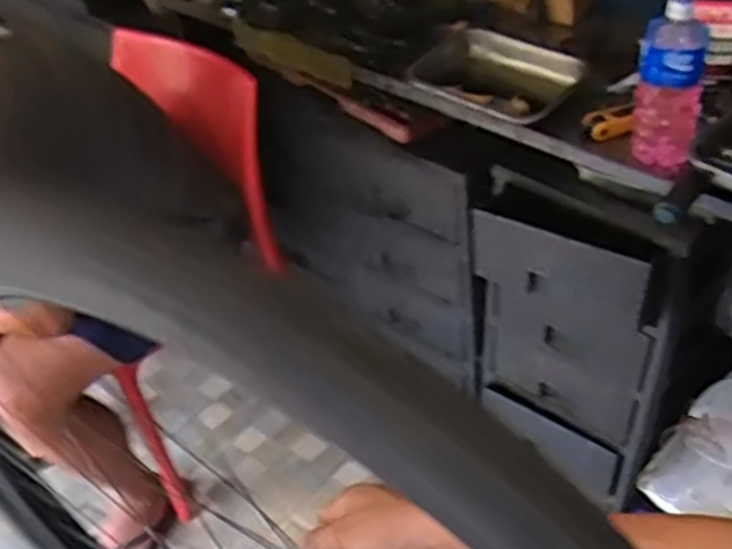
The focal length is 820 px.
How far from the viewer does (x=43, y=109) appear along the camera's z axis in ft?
4.715

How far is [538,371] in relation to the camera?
1.521 metres

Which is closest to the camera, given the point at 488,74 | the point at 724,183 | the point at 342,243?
the point at 724,183

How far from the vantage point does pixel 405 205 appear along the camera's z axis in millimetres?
1489

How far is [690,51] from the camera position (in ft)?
3.379

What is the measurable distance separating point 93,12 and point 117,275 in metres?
0.700

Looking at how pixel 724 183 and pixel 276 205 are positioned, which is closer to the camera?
pixel 724 183

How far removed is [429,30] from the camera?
60.43 inches

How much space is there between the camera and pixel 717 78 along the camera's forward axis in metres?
1.213

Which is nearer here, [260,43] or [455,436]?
[455,436]

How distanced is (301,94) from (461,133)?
37.3 centimetres

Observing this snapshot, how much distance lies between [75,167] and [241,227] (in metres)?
0.330

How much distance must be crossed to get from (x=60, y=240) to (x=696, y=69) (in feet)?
3.552

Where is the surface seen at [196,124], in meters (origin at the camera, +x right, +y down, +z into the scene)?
(-0.322, -0.285, 1.747)

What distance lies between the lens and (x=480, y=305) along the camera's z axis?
4.882 ft

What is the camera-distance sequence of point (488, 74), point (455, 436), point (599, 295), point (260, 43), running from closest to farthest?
1. point (455, 436)
2. point (599, 295)
3. point (488, 74)
4. point (260, 43)

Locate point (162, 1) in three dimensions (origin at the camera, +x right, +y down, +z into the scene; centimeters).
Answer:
(-37.4, -50.9, 174.1)

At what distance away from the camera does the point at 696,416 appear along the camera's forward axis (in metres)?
1.471

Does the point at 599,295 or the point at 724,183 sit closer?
the point at 724,183

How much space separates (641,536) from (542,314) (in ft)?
3.248

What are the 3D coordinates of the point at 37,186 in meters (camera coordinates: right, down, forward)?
(-0.529, -0.133, 1.484)

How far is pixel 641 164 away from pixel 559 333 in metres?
0.389

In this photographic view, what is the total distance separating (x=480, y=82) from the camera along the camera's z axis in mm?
1416
